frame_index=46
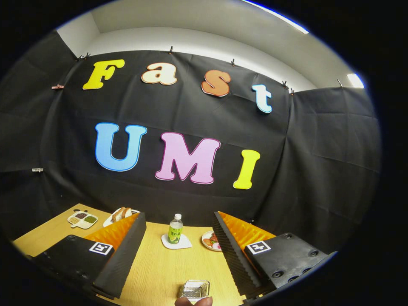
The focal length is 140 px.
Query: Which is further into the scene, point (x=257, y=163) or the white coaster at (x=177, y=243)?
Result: From the camera's viewpoint, the farther of point (x=257, y=163) and the white coaster at (x=177, y=243) is point (x=257, y=163).
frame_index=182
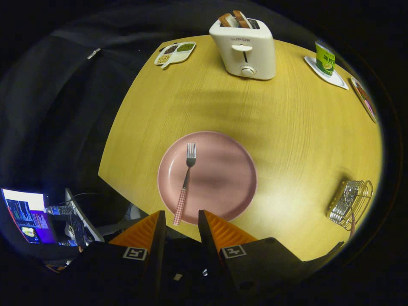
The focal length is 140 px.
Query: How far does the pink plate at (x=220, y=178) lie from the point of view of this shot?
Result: The distance between the camera and the pink plate at (x=220, y=178) comes out to 27.0 cm.
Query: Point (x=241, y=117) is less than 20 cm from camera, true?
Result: Nope.
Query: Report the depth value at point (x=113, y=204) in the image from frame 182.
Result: Point (x=113, y=204) in the image from frame 182 is at a depth of 93.3 cm.
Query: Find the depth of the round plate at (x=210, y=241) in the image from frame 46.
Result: As far as I can tell, the round plate at (x=210, y=241) in the image from frame 46 is 58.3 cm from the camera.
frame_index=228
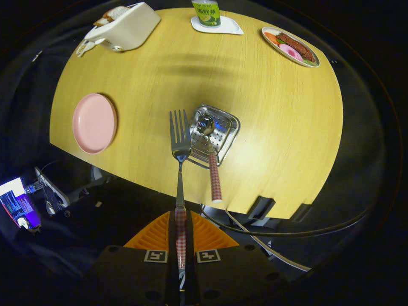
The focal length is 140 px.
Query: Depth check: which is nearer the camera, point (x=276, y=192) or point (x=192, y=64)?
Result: Depth-wise, of point (x=276, y=192) and point (x=192, y=64), the nearer is point (x=192, y=64).
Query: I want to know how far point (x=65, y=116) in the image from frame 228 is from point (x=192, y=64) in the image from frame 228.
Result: The 3D distance between point (x=65, y=116) in the image from frame 228 and point (x=192, y=64) in the image from frame 228 comes to 55.0 cm.
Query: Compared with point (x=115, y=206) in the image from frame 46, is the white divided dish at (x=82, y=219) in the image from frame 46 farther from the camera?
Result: Nope.
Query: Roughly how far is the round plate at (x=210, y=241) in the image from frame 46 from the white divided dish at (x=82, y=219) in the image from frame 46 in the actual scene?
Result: From the round plate at (x=210, y=241) in the image from frame 46 to the white divided dish at (x=82, y=219) in the image from frame 46 it is 72.0 cm.
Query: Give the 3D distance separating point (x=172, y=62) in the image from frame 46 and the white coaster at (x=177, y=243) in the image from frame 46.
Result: A straight line from point (x=172, y=62) in the image from frame 46 to the white coaster at (x=177, y=243) in the image from frame 46 would be 120.7 cm long.
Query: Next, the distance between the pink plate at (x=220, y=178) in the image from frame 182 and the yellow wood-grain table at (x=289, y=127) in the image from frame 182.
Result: The pink plate at (x=220, y=178) in the image from frame 182 and the yellow wood-grain table at (x=289, y=127) in the image from frame 182 are 18.5 cm apart.
